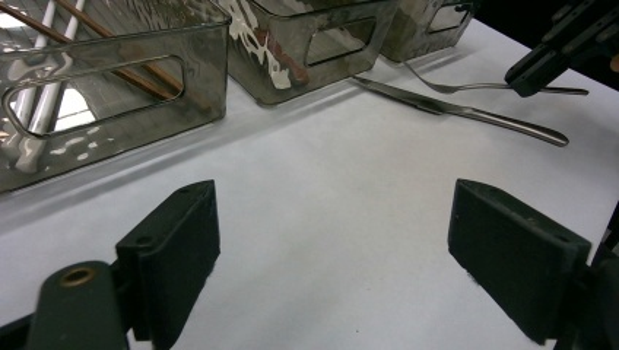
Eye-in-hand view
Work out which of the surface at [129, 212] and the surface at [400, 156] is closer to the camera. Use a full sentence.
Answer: Comparing the surface at [129, 212] and the surface at [400, 156], the smaller distance from the camera belongs to the surface at [129, 212].
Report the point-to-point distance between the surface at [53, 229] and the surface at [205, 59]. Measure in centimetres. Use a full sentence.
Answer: The estimated distance from the surface at [205, 59] to the surface at [53, 229] is 12.4 cm.
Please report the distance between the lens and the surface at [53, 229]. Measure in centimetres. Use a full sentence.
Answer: Relative to the camera, the surface at [53, 229] sits at a depth of 16.3 cm.
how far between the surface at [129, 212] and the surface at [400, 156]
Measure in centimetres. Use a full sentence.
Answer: The surface at [129, 212] and the surface at [400, 156] sit about 19.7 cm from each other.
